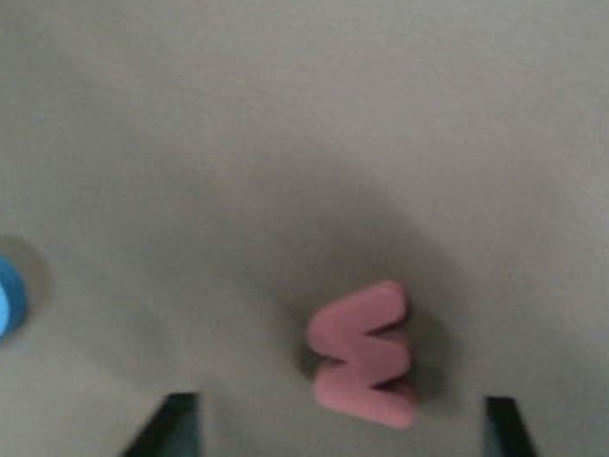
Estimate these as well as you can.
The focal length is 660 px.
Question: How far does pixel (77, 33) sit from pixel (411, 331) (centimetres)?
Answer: 11 cm

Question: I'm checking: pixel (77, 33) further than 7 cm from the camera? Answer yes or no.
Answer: yes

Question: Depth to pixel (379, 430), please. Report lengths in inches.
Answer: 7 in

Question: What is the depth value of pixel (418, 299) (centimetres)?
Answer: 16 cm

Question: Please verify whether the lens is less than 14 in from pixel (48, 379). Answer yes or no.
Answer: yes

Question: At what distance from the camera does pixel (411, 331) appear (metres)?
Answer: 0.17 m

